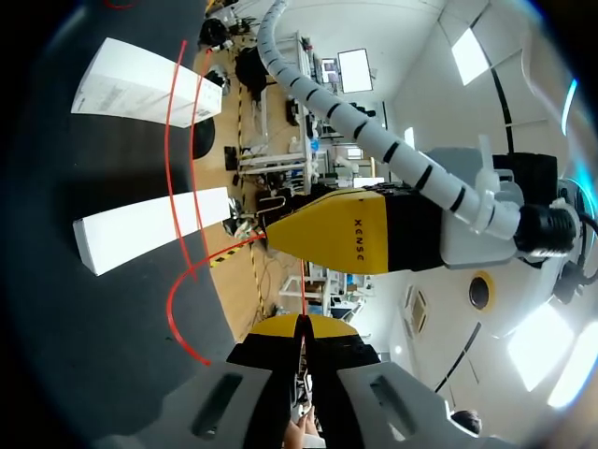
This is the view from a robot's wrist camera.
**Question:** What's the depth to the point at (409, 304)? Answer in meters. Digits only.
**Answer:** 3.728

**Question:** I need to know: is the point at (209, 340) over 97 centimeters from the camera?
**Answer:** nope

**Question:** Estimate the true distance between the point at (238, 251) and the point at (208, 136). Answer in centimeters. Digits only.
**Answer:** 127.7

